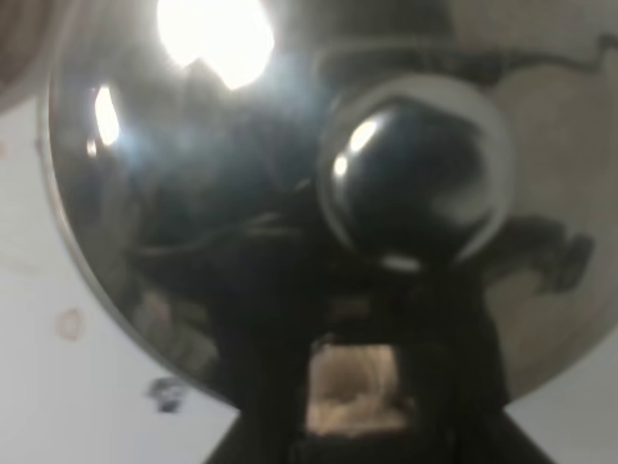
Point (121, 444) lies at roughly 23.5 centimetres from the camera.
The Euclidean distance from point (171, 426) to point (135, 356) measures 2.3 centimetres.
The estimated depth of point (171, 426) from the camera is 23.8 centimetres.
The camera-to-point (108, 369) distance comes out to 23.6 centimetres.
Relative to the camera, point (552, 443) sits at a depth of 25.3 centimetres.
